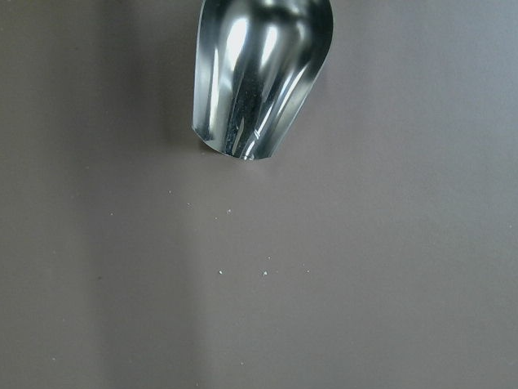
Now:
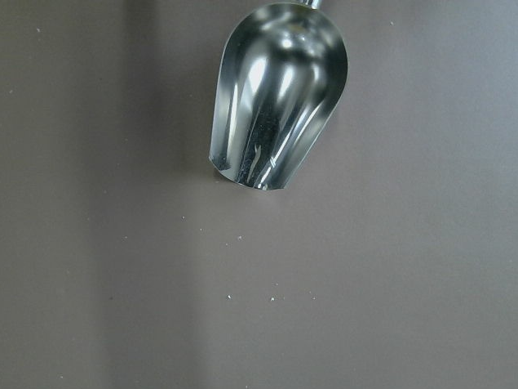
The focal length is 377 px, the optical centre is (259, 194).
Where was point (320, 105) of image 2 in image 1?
[306, 67]
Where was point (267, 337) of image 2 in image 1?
[261, 311]
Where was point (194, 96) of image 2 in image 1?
[175, 64]
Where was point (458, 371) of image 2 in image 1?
[458, 340]
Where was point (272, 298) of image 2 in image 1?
[265, 272]
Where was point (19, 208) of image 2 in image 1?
[0, 189]
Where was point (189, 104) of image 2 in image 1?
[170, 72]
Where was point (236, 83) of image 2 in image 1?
[217, 47]
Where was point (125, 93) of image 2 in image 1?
[102, 64]
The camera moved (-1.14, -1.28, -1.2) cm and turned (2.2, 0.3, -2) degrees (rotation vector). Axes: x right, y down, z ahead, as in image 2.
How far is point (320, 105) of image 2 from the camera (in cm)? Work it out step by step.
Match in image 1: (306, 67)
Lens distortion: small
Without the rotation = (306, 67) rotated by (-2.2, -0.3, 2) degrees = (308, 85)
Disparity in y = 85 - 105 = -20 px
Pixels from centre = 85 - 194 = -109 px
Depth = (focal length * move down - pixels from centre * move ahead) / disparity = (377 * (-1.28) - (-109) * (-1.2)) / (-20) = (-482.56 - 130.8) / (-20) = -613.36 / (-20) = 30.7 cm
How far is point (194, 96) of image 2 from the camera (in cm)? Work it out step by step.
Match in image 1: (175, 64)
Lens distortion: small
Without the rotation = (175, 64) rotated by (-2.2, -0.3, 2) degrees = (178, 77)
Disparity in y = 77 - 96 = -19 px
Pixels from centre = 77 - 194 = -117 px
Depth = (focal length * move down - pixels from centre * move ahead) / disparity = (377 * (-1.28) - (-117) * (-1.2)) / (-19) = (-482.56 - 140.4) / (-19) = -622.96 / (-19) = 32.8 cm
